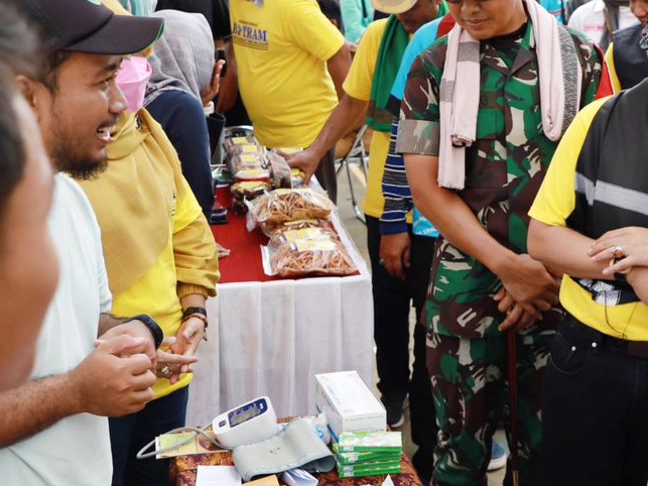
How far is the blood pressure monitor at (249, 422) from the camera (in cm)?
238.1
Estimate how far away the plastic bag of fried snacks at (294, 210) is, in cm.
385.2
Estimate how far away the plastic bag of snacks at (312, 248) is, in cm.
350.0
